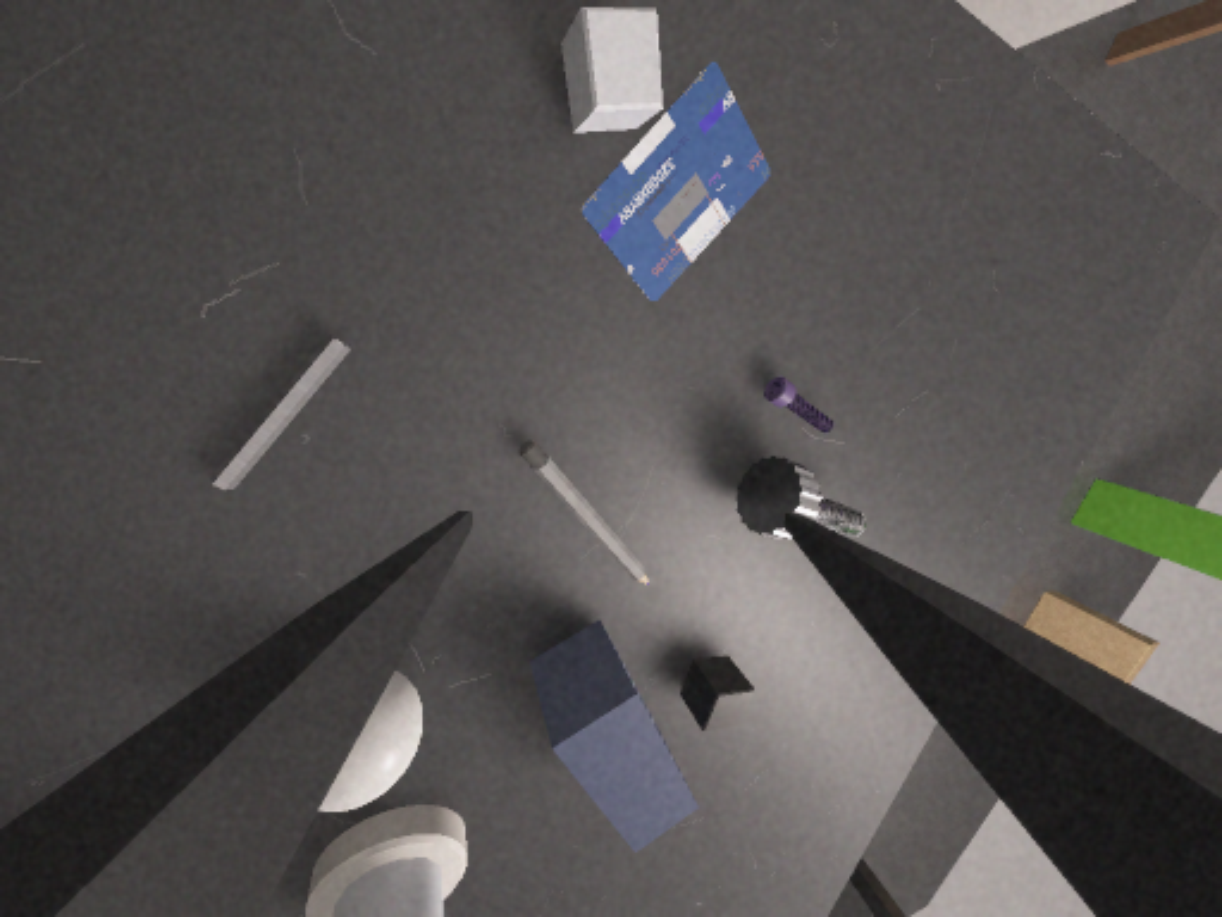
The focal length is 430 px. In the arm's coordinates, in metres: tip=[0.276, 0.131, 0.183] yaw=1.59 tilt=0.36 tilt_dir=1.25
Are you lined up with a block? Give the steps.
Block: pixel (612, 68)
Going straight down, the gripper lands at: (546, 418)
Offset right in the image: about 0.021 m
Offset up in the image: about 0.132 m
Image right, in the arm's axes = (cos(yaw), sin(yaw)) = (cos(1.59), sin(1.59)) = (-0.019, 1.000)
Image up, in the arm's axes = (-sin(yaw), cos(yaw)) = (-1.000, -0.019)
Move = offset right * image right + offset up * image up = 0.021 * (-0.019, 1.000) + 0.132 * (-1.000, -0.019) = (-0.132, 0.018) m
New position = tip + move = (0.276, 0.131) + (-0.132, 0.018) = (0.144, 0.149) m
Distance to move = sqrt((-0.132)^2 + 0.018^2) = 0.133 m
Lined up (within 0.02 m)? 0.133 >= 0.02, so no
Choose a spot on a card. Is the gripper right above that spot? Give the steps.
Card: pixel (679, 185)
Going straight down, the gripper lands at: (546, 418)
Offset right in the image: about 0.065 m
Offset up in the image: about 0.105 m
Image right, in the arm's axes = (cos(yaw), sin(yaw)) = (cos(1.59), sin(1.59)) = (-0.019, 1.000)
Image up, in the arm's axes = (-sin(yaw), cos(yaw)) = (-1.000, -0.019)
Move = offset right * image right + offset up * image up = 0.065 * (-0.019, 1.000) + 0.105 * (-1.000, -0.019) = (-0.106, 0.063) m
New position = tip + move = (0.276, 0.131) + (-0.106, 0.063) = (0.170, 0.194) m
Distance to move = sqrt((-0.106)^2 + 0.063^2) = 0.123 m
Lined up (within 0.02 m)? 0.123 >= 0.02, so no
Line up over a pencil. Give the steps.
Pencil: pixel (581, 509)
Going straight down, the gripper lands at: (546, 418)
Offset right in the image: about 0.016 m
Offset up in the image: about -0.050 m
Image right, in the arm's axes = (cos(yaw), sin(yaw)) = (cos(1.59), sin(1.59)) = (-0.019, 1.000)
Image up, in the arm's axes = (-sin(yaw), cos(yaw)) = (-1.000, -0.019)
Move = offset right * image right + offset up * image up = 0.016 * (-0.019, 1.000) + (-0.050) * (-1.000, -0.019) = (0.050, 0.017) m
New position = tip + move = (0.276, 0.131) + (0.050, 0.017) = (0.326, 0.148) m
Distance to move = sqrt(0.050^2 + 0.017^2) = 0.053 m
Lined up already (within 0.02 m)? 0.053 >= 0.02, so no
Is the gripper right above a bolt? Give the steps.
Bolt: pixel (788, 493)
Going straight down, the gripper lands at: (546, 418)
Offset right in the image: about 0.129 m
Offset up in the image: about -0.044 m
Image right, in the arm's axes = (cos(yaw), sin(yaw)) = (cos(1.59), sin(1.59)) = (-0.019, 1.000)
Image up, in the arm's axes = (-sin(yaw), cos(yaw)) = (-1.000, -0.019)
Move = offset right * image right + offset up * image up = 0.129 * (-0.019, 1.000) + (-0.044) * (-1.000, -0.019) = (0.042, 0.130) m
New position = tip + move = (0.276, 0.131) + (0.042, 0.130) = (0.318, 0.261) m
Distance to move = sqrt(0.042^2 + 0.130^2) = 0.137 m
Lined up (within 0.02 m)? 0.137 >= 0.02, so no
